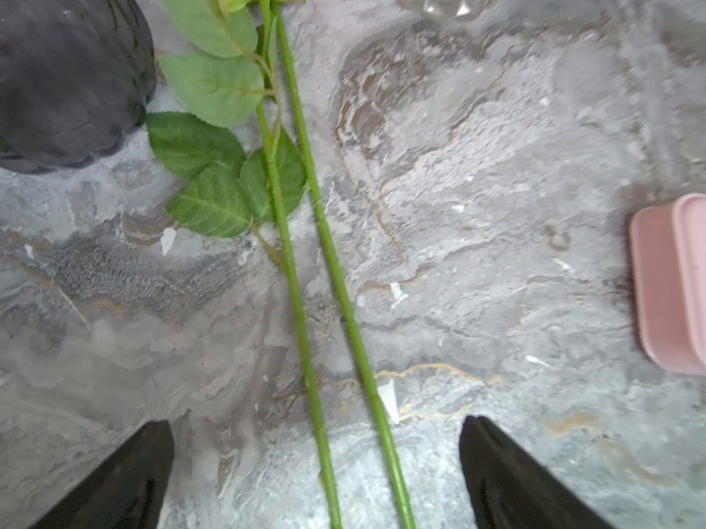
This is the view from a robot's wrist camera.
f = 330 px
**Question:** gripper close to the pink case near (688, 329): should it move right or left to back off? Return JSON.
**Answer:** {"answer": "left"}

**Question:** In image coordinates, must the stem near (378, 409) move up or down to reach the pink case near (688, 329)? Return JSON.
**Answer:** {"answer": "up"}

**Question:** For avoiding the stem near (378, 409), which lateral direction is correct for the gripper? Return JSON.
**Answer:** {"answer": "left"}

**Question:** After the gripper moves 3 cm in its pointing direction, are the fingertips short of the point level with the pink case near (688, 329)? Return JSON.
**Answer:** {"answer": true}

